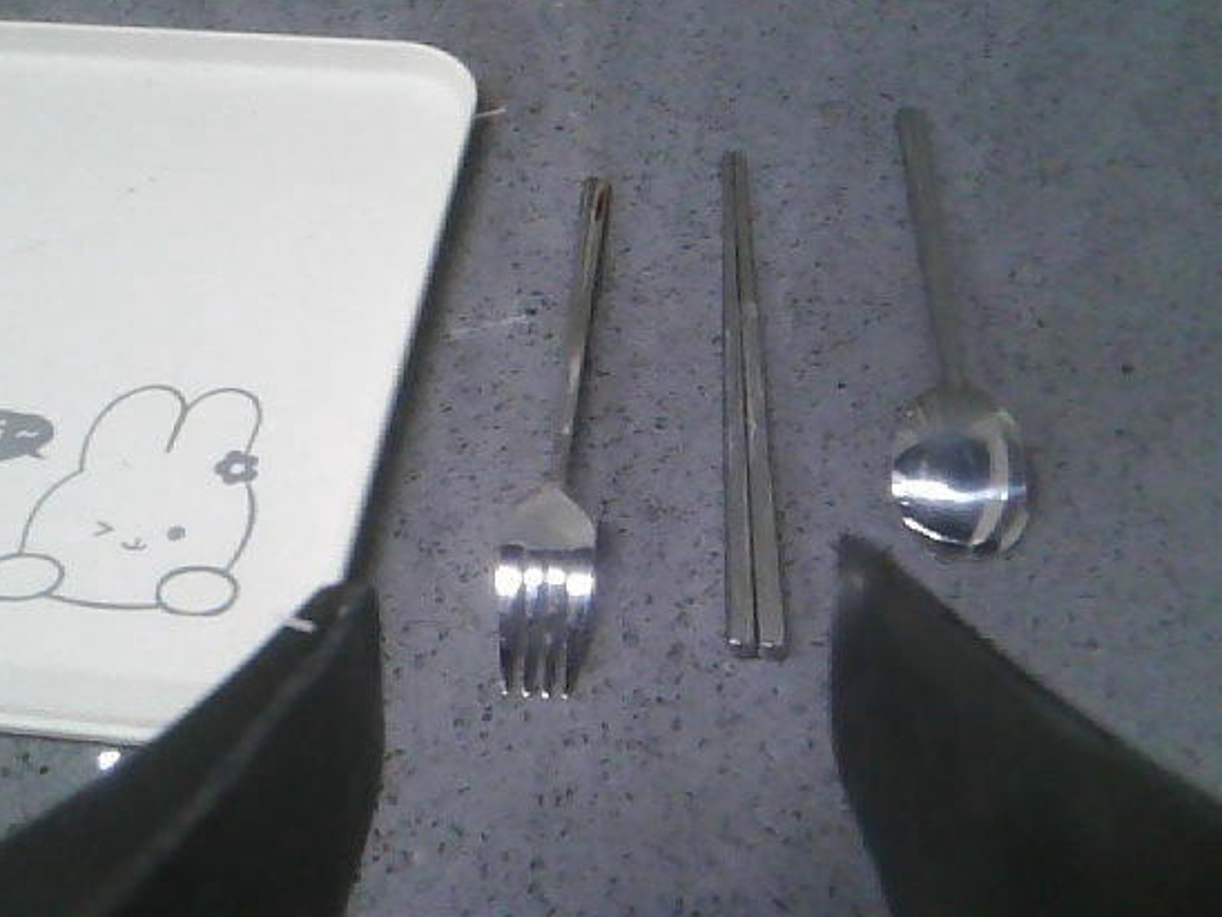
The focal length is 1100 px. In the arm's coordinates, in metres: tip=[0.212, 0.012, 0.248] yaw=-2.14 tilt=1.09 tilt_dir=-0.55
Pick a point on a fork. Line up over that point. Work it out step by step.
Fork: pixel (549, 543)
Going straight down, the gripper lands: below the picture
Gap right in the picture ≈ -0.023 m
Gap up in the picture ≈ 0.098 m
Picture right, in the arm's axes = (cos(yaw), sin(yaw)) = (cos(-2.14), sin(-2.14)) = (-0.539, -0.842)
Picture up, in the arm's axes = (-sin(yaw), cos(yaw)) = (0.842, -0.539)
Move = gap right · picture right + gap up · picture up = -0.023 · (-0.539, -0.842) + 0.098 · (0.842, -0.539) = (0.095, -0.033) m
Target = tip + move = (0.212, 0.012) + (0.095, -0.033) = (0.307, -0.021) m
Length of the move = √(0.095² + (-0.033)²) = 0.101 m
Already lined up (within 0.02 m)? 0.101 ≥ 0.02, so no
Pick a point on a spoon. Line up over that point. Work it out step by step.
Spoon: pixel (962, 465)
Going straight down, the gripper lands: below the picture
Gap right in the picture ≈ 0.089 m
Gap up in the picture ≈ 0.122 m
Picture right, in the arm's axes = (cos(yaw), sin(yaw)) = (cos(-2.14), sin(-2.14)) = (-0.539, -0.842)
Picture up, in the arm's axes = (-sin(yaw), cos(yaw)) = (0.842, -0.539)
Move = gap right · picture right + gap up · picture up = 0.089 · (-0.539, -0.842) + 0.122 · (0.842, -0.539) = (0.055, -0.141) m
Target = tip + move = (0.212, 0.012) + (0.055, -0.141) = (0.267, -0.129) m
Length of the move = √(0.055² + (-0.141)²) = 0.151 m
Already lined up (within 0.02 m)? 0.151 ≥ 0.02, so no
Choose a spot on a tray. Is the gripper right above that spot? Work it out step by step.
Tray: pixel (159, 237)
Going straight down, the gripper lands: below the picture
Gap right in the picture ≈ -0.153 m
Gap up in the picture ≈ 0.219 m
Picture right, in the arm's axes = (cos(yaw), sin(yaw)) = (cos(-2.14), sin(-2.14)) = (-0.539, -0.842)
Picture up, in the arm's axes = (-sin(yaw), cos(yaw)) = (0.842, -0.539)
Move = gap right · picture right + gap up · picture up = -0.153 · (-0.539, -0.842) + 0.219 · (0.842, -0.539) = (0.267, 0.011) m
Target = tip + move = (0.212, 0.012) + (0.267, 0.011) = (0.479, 0.023) m
Length of the move = √(0.267² + 0.011²) = 0.267 m
Lined up (within 0.02 m)? 0.267 ≥ 0.02, so no
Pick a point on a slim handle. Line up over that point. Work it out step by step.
Slim handle: pixel (913, 126)
Going straight down, the gripper lands: below the picture
Gap right in the picture ≈ 0.105 m
Gap up in the picture ≈ 0.269 m
Picture right, in the arm's axes = (cos(yaw), sin(yaw)) = (cos(-2.14), sin(-2.14)) = (-0.539, -0.842)
Picture up, in the arm's axes = (-sin(yaw), cos(yaw)) = (0.842, -0.539)
Move = gap right · picture right + gap up · picture up = 0.105 · (-0.539, -0.842) + 0.269 · (0.842, -0.539) = (0.170, -0.233) m
Target = tip + move = (0.212, 0.012) + (0.170, -0.233) = (0.382, -0.221) m
Length of the move = √(0.170² + (-0.233)²) = 0.288 m
Already lined up (within 0.02 m)? 0.288 ≥ 0.02, so no
